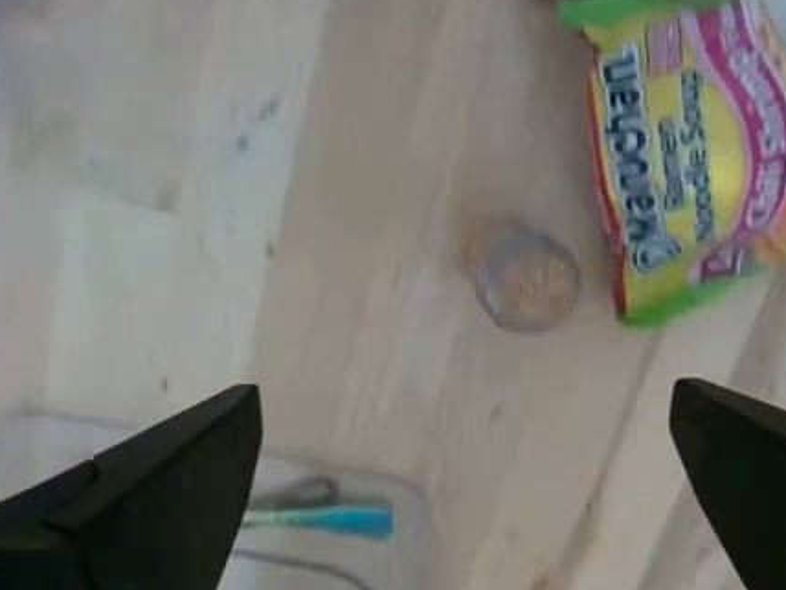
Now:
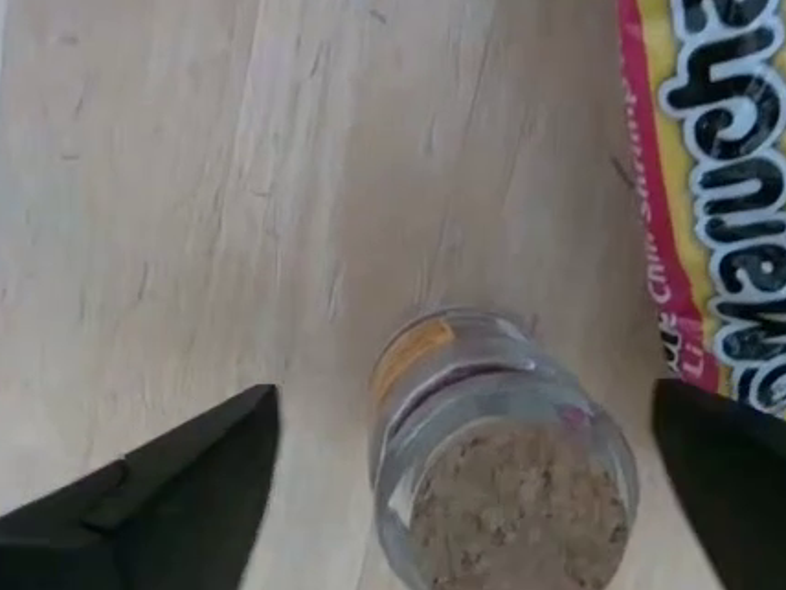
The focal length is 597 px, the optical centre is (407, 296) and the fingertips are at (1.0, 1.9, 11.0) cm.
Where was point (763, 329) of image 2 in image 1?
[641, 228]
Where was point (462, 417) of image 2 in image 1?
[514, 252]
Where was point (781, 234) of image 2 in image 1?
[648, 188]
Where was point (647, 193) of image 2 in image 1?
[596, 169]
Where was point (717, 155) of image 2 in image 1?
[622, 154]
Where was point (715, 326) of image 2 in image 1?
[624, 227]
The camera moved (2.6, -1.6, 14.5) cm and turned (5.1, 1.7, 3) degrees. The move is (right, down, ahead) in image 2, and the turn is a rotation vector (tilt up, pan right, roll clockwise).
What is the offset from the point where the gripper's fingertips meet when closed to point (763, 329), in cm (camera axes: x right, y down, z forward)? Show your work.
In image 1: (641, 228)
Lens distortion: small
Corrected for the turn = (641, 228) rotated by (-5.1, -1.7, -3) degrees = (617, 270)
Disparity in x = 617 - 763 = -146 px
Pixels from centre = 617 - 407 = 210 px
Depth = (focal length * move right - pixels from centre * move ahead) / disparity = (597 * 2.6 - 210 * 14.5) / (-146) = (1552.2 - 3045) / (-146) = -1492.8 / (-146) = 10.2 cm
Right of the camera = (x - centre x) * depth / focal length = (763 - 407) * 10.2 / 597 = 6.1 cm
Down from the camera = (y - centre y) * depth / focal length = (329 - 296) * 10.2 / 597 = 0.6 cm
From the fingertips = (right, down, depth) - fingertips = (6.1, 0.6, 10.2) - (1.0, 1.9, 11.0) = (5.1, -1.3, -0.8) cm
Between the fingers? no
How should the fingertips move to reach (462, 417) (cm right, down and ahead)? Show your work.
In image 1: (514, 252)
Lens distortion: small
Corrected for the turn = (514, 252) rotated by (-5.1, -1.7, -3) degrees = (494, 300)
Disparity in y = 300 - 417 = -117 px
Pixels from centre = 300 - 296 = 4 px
Depth = (focal length * move down - pixels from centre * move ahead) / disparity = (597 * (-1.6) - 4 * 14.5) / (-117) = (-955.2 - 58) / (-117) = -1013.2 / (-117) = 8.7 cm
Right of the camera = (x - centre x) * depth / focal length = (462 - 407) * 8.7 / 597 = 0.8 cm
Down from the camera = (y - centre y) * depth / focal length = (417 - 296) * 8.7 / 597 = 1.8 cm
From the fingertips = (right, down, depth) - fingertips = (0.8, 1.8, 8.7) - (1.0, 1.9, 11.0) = (-0.2, -0.1, -2.3) cm
Between the fingers? yes
